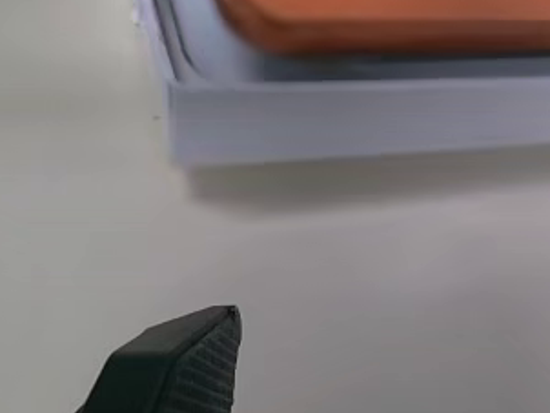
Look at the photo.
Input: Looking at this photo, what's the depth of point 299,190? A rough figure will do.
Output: I'd estimate 7 in.
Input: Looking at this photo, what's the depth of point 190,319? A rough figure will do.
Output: I'd estimate 4 in.
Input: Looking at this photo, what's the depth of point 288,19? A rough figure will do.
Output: I'd estimate 6 in.
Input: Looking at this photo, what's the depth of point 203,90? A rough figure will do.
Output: I'd estimate 6 in.
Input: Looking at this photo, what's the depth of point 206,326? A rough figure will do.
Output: I'd estimate 4 in.
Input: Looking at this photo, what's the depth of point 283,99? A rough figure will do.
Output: I'd estimate 6 in.
